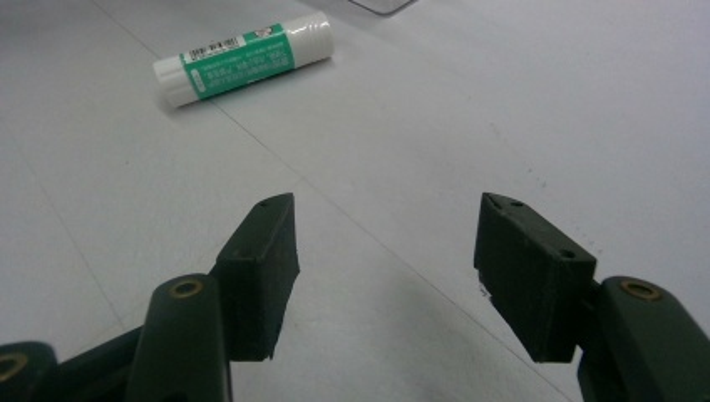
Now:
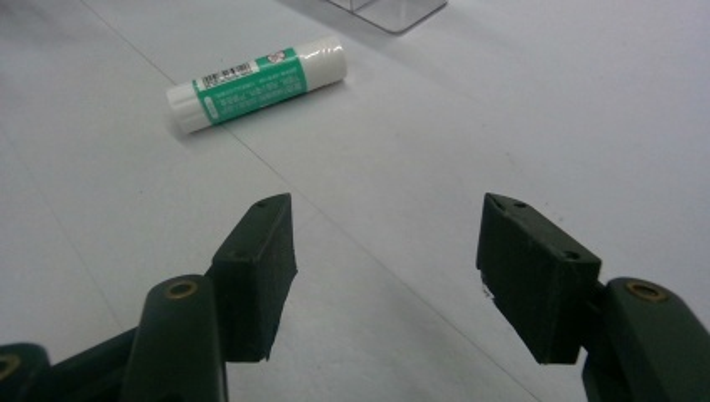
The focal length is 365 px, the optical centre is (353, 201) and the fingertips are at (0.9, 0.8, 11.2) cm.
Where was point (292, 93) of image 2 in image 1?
[279, 69]
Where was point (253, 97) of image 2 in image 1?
[240, 71]
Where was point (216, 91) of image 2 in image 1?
[203, 64]
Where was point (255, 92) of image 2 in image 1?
[242, 66]
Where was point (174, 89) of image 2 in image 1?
[161, 62]
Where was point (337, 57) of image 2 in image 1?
[324, 34]
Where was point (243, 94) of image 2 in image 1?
[230, 67]
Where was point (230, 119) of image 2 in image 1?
[217, 94]
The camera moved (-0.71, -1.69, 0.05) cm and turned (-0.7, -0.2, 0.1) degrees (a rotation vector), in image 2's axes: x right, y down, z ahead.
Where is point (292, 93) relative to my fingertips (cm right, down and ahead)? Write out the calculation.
Match in image 1: (279, 69)
Lens distortion: small
Corrected for the turn = (279, 69) rotated by (0.7, 0.2, -0.1) degrees = (280, 64)
Disparity in y = 64 - 93 = -29 px
Pixels from centre = 64 - 201 = -137 px
Depth = (focal length * move down - pixels from centre * move ahead) / disparity = (365 * (-1.69) - (-137) * 0.05) / (-29) = (-616.85 - (-6.85)) / (-29) = -610 / (-29) = 21.0 cm
Right of the camera = (x - centre x) * depth / focal length = (292 - 353) * 21.0 / 365 = -3.5 cm
Down from the camera = (y - centre y) * depth / focal length = (93 - 201) * 21.0 / 365 = -6.2 cm
Offset = (right, down, depth) - fingertips = (-3.5, -6.2, 21.0) - (0.9, 0.8, 11.2) = (-4.4, -7.0, 9.8) cm
Between the fingers? no
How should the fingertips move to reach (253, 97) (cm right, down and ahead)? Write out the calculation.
Match in image 1: (240, 71)
Lens distortion: small
Corrected for the turn = (240, 71) rotated by (0.7, 0.2, -0.1) degrees = (241, 66)
Disparity in y = 66 - 97 = -31 px
Pixels from centre = 66 - 201 = -135 px
Depth = (focal length * move down - pixels from centre * move ahead) / disparity = (365 * (-1.69) - (-135) * 0.05) / (-31) = (-616.85 - (-6.75)) / (-31) = -610.1 / (-31) = 19.7 cm
Right of the camera = (x - centre x) * depth / focal length = (253 - 353) * 19.7 / 365 = -5.4 cm
Down from the camera = (y - centre y) * depth / focal length = (97 - 201) * 19.7 / 365 = -5.6 cm
Offset = (right, down, depth) - fingertips = (-5.4, -5.6, 19.7) - (0.9, 0.8, 11.2) = (-6.3, -6.4, 8.5) cm
Between the fingers? no
